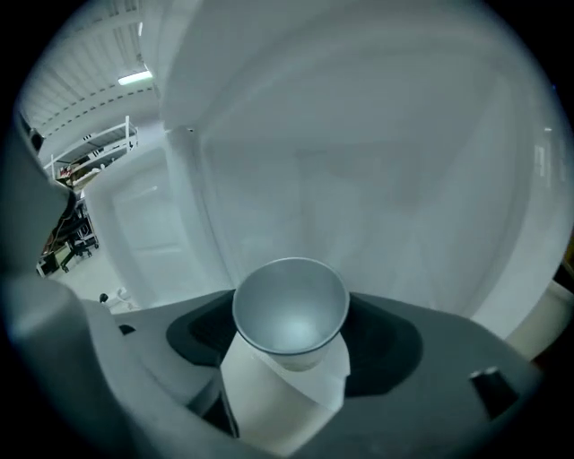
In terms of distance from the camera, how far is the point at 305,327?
0.08 m

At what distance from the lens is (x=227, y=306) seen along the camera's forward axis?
69mm

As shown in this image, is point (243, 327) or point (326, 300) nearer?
point (243, 327)

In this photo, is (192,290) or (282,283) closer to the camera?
(282,283)

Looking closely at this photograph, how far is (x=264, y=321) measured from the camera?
0.08 metres

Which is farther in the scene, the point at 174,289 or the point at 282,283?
the point at 174,289

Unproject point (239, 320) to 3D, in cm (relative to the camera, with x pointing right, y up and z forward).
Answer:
(-3.0, -5.6, 6.9)

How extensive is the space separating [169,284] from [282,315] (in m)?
0.26

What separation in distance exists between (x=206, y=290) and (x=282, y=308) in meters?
0.19

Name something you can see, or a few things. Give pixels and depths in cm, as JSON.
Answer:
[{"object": "small white paper cup", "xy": [289, 300], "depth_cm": 9.6}]

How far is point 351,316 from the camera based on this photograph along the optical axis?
0.07m

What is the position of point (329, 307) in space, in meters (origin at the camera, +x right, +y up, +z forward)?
(0.028, -0.055, 0.084)

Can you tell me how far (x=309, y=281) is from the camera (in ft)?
0.32

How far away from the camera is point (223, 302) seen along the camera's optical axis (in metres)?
0.07

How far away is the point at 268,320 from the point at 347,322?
0.05 m

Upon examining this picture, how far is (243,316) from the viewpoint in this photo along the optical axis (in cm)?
7.3

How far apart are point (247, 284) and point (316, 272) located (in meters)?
0.05

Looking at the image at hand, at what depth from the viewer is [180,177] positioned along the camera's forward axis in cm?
13.7
